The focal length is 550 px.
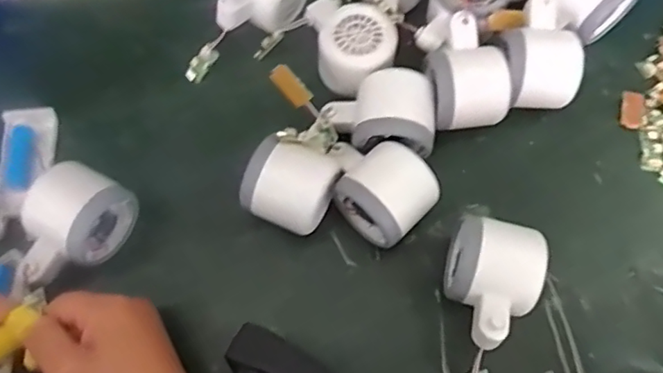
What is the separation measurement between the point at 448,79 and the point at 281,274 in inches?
7.25

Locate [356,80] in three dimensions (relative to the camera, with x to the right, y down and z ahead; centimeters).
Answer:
(1.9, -8.0, 41.3)

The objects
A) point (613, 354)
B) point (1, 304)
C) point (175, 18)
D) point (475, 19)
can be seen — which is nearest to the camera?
point (1, 304)

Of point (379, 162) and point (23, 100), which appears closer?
point (379, 162)

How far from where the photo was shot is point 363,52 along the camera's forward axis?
0.410 m

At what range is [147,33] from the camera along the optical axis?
471mm

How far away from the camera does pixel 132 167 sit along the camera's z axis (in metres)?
0.431

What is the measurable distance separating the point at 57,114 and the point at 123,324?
20.7cm

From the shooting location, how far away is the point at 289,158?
376 mm

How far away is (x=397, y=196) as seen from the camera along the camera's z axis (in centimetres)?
37.8

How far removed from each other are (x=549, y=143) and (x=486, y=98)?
0.075 metres

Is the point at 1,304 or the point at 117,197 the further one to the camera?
the point at 117,197

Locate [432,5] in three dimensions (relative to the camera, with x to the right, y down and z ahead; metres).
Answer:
(0.083, -0.149, 0.453)

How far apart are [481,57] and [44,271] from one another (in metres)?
0.338

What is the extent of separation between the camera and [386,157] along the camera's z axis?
0.387m

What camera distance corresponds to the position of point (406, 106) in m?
0.405

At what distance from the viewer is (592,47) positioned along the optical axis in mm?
458

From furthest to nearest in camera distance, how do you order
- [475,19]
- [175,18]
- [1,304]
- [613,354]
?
[175,18]
[475,19]
[613,354]
[1,304]

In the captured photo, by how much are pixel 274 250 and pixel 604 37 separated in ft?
1.066

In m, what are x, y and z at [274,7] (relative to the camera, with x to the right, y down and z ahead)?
(-0.044, -0.140, 0.432)

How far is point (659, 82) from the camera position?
448 millimetres

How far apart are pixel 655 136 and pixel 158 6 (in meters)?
0.423

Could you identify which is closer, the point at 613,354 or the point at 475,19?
the point at 613,354
